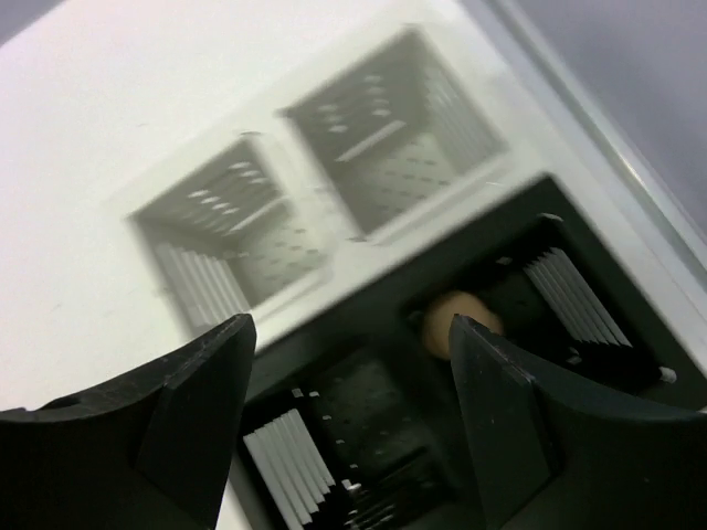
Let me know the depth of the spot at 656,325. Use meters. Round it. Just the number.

0.16

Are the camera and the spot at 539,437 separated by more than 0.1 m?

no

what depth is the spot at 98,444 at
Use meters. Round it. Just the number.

0.06

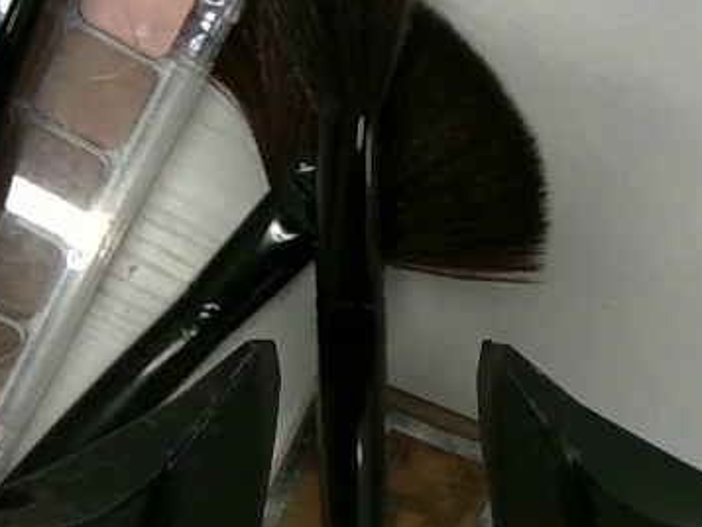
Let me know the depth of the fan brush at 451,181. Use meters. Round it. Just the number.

0.16

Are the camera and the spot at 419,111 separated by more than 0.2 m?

no

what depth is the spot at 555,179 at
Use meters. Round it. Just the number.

0.17

